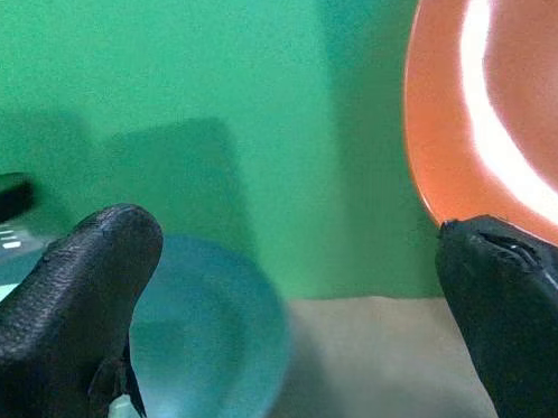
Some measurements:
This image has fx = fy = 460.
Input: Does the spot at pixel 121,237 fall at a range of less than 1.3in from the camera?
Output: no
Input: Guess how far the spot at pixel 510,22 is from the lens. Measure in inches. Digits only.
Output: 8.7
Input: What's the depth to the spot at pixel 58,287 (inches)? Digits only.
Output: 2.6
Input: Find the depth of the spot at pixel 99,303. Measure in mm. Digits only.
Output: 72
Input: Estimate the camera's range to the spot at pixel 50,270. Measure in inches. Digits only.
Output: 2.7
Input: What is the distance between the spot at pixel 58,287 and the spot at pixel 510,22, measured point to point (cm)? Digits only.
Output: 23.3
